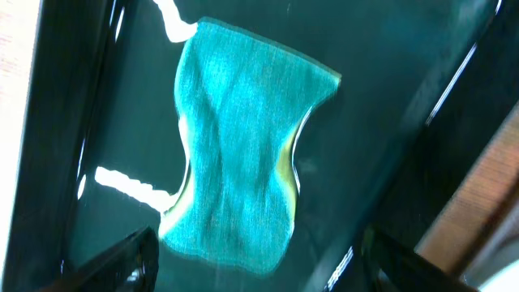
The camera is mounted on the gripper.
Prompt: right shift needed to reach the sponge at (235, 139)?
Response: No.

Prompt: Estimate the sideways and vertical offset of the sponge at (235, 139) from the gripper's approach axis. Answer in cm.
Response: Move the gripper 1.0 cm left and 2.2 cm up.

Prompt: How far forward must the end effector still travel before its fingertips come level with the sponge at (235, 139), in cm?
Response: Something like 3.9 cm.

